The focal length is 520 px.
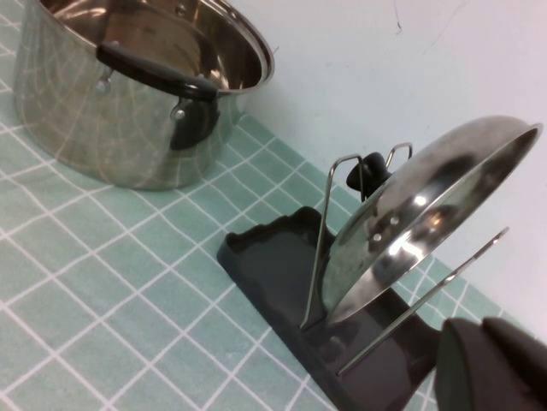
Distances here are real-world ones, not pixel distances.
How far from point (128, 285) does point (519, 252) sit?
1.404ft

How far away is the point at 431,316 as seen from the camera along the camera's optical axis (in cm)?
55.2

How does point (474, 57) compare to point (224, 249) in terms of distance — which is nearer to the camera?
point (224, 249)

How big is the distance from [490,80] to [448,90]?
0.135ft

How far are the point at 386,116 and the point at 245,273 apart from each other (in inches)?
10.39

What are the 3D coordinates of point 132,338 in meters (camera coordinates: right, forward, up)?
(-0.100, 0.372, -0.087)

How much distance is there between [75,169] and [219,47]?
0.209m

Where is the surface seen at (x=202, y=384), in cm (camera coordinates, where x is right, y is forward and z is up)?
(-5.0, 37.2, -12.0)

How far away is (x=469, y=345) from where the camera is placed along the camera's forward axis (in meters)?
0.100

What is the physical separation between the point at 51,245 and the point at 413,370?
1.086 feet

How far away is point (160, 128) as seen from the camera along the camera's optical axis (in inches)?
16.84

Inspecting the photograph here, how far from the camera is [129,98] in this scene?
0.398 meters

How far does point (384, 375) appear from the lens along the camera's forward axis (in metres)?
0.460

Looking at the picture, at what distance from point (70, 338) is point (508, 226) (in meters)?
0.463

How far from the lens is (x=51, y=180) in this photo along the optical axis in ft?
1.463

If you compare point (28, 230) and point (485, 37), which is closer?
point (28, 230)

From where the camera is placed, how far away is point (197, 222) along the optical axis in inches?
19.30

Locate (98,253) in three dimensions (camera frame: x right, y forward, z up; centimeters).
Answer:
(-13.8, 41.3, -2.9)

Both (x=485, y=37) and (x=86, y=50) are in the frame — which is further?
(x=485, y=37)

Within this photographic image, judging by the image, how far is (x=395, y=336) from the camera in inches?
19.77

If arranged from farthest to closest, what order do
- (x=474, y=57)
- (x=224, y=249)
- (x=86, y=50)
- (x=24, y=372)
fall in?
1. (x=474, y=57)
2. (x=224, y=249)
3. (x=86, y=50)
4. (x=24, y=372)

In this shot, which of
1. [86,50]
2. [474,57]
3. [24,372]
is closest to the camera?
[24,372]

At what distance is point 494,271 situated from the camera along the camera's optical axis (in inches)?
23.97
